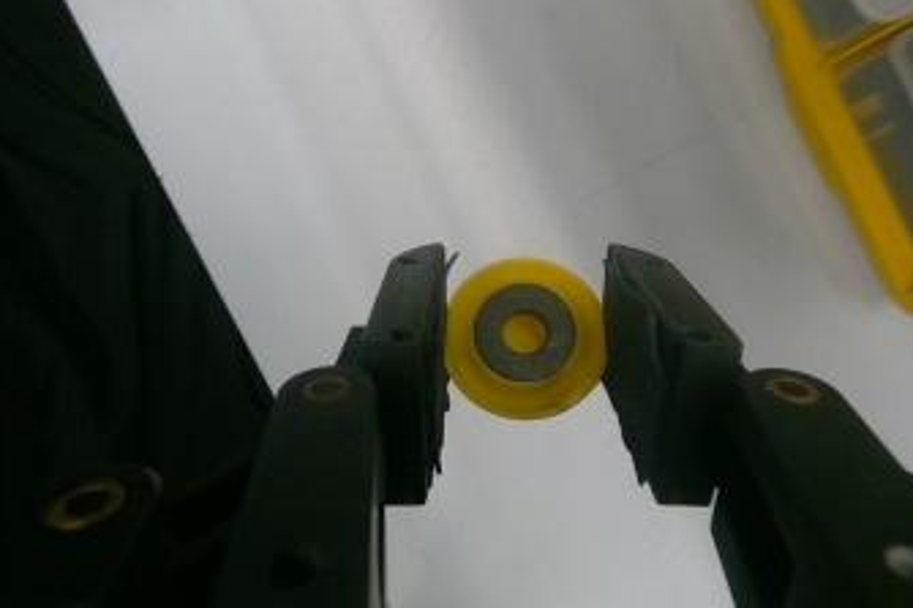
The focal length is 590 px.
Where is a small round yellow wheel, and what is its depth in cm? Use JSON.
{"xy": [524, 358], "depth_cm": 8.8}
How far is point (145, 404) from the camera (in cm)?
40.4
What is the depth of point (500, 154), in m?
0.335
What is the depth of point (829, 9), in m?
0.269
